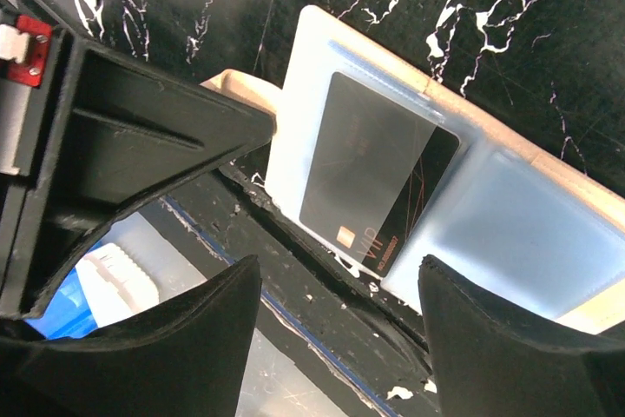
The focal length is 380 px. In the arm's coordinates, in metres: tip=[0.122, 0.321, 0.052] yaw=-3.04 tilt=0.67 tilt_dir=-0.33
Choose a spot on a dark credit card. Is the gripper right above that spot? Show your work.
Dark credit card: at (375, 182)
Spot straight below the gripper: (376, 223)
Gap right in the picture ≈ -0.002 m
Gap up in the picture ≈ 0.021 m
Picture right, in the arm's axes = (cos(yaw), sin(yaw)) = (cos(-3.04), sin(-3.04)) = (-0.995, -0.101)
Picture up, in the arm's axes = (-sin(yaw), cos(yaw)) = (0.101, -0.995)
Move = gap right × picture right + gap up × picture up = -0.002 × (-0.995, -0.101) + 0.021 × (0.101, -0.995) = (0.004, -0.021) m
New position = tip + move = (0.122, 0.321) + (0.004, -0.021) = (0.126, 0.300) m
Length of the move = √(0.004² + (-0.021)²) = 0.021 m
Lined up (within 0.02 m)? 0.021 ≥ 0.02, so no
